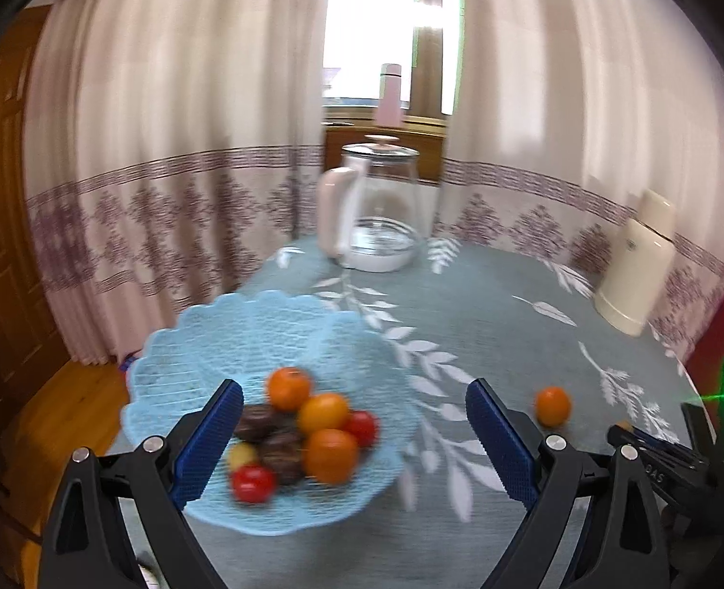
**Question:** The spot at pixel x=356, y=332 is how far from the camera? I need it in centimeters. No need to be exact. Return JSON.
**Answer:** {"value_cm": 27}

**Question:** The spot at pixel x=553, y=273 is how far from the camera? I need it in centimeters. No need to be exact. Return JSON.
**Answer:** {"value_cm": 50}

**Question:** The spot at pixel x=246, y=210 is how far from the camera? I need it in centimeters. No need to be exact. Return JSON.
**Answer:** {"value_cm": 64}

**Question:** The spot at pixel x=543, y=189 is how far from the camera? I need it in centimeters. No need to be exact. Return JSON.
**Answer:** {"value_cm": 53}

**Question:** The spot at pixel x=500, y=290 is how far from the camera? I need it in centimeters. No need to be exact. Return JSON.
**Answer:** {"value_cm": 43}

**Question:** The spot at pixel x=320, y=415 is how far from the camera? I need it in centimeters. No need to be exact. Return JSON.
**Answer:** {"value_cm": 20}

